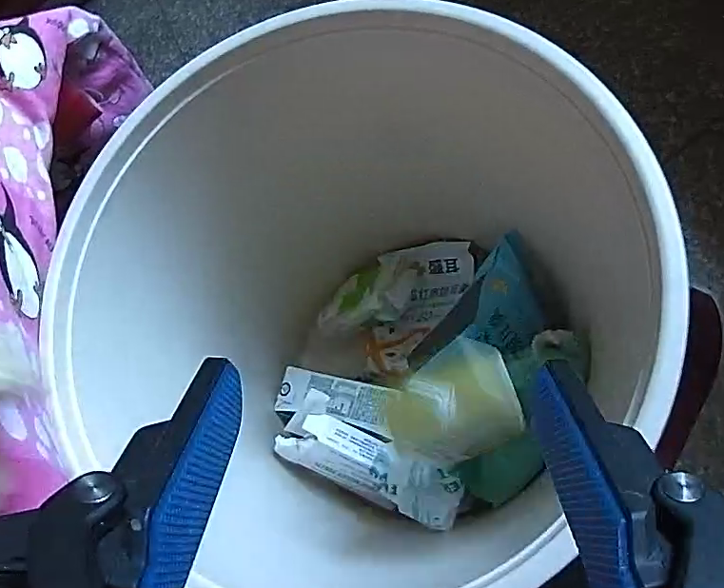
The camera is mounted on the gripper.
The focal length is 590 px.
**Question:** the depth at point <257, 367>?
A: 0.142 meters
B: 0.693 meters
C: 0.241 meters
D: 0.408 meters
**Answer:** D: 0.408 meters

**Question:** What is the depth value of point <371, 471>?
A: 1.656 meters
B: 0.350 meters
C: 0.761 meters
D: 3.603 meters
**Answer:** B: 0.350 meters

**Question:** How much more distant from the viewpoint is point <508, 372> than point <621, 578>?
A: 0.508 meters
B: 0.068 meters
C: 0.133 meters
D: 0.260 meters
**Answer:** D: 0.260 meters

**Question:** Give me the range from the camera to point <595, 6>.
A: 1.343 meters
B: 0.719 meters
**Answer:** B: 0.719 meters

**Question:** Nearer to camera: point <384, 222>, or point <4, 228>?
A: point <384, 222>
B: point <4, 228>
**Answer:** B: point <4, 228>

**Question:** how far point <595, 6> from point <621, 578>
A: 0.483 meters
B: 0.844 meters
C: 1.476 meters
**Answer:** B: 0.844 meters

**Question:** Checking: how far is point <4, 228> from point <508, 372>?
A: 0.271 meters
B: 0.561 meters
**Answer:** A: 0.271 meters

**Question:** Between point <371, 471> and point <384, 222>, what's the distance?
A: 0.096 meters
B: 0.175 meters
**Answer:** B: 0.175 meters

